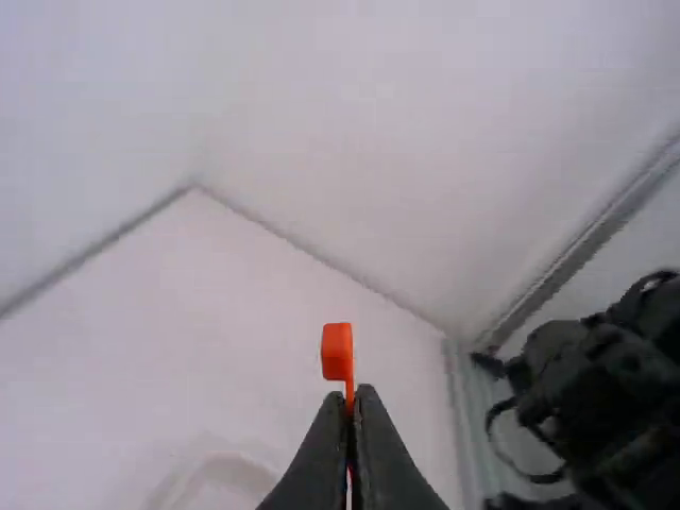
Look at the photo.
> How far into the scene is the point at (616,360), counting from the camera?
Roughly 177 mm
> For the point at (374,213) and the point at (629,431), which is farther from the camera?
The point at (374,213)
> Which is nearer in depth, the point at (244,37) or the point at (307,381)?
The point at (307,381)
> Do you think the point at (503,151) or the point at (255,384) is closer to the camera?
The point at (255,384)
